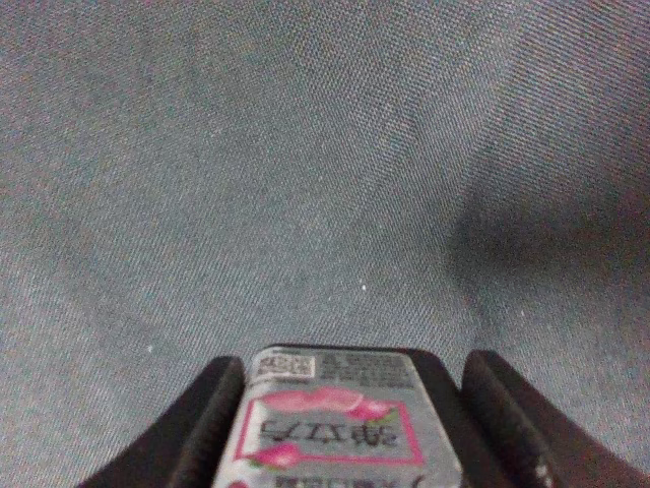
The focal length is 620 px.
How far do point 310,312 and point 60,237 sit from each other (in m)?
0.131

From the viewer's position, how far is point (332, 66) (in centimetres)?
27.8

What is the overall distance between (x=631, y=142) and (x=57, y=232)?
273 mm

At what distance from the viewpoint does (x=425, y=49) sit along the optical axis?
0.272 metres

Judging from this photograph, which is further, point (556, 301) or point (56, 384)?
point (56, 384)

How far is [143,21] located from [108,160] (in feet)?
0.219

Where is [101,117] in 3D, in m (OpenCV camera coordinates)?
(-0.106, -0.058, 0.296)

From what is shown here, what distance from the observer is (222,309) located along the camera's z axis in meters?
0.311

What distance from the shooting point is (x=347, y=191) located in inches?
11.45

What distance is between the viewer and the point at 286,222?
0.976ft

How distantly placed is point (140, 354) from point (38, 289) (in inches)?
2.43

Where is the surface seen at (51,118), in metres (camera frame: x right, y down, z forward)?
(-0.131, -0.058, 0.298)

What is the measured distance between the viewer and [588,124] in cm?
27.2

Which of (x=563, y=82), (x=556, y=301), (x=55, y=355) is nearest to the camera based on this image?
(x=563, y=82)

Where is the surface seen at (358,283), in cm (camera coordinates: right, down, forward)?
(1.6, 2.1, 30.0)

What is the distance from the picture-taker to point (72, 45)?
0.289m

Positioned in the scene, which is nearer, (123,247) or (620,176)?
(620,176)

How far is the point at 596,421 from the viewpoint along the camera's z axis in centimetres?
30.3

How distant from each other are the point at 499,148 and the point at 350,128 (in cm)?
6.7

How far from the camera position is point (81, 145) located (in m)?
0.300

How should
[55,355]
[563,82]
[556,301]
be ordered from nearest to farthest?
[563,82] → [556,301] → [55,355]

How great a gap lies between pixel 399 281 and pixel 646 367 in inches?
4.82
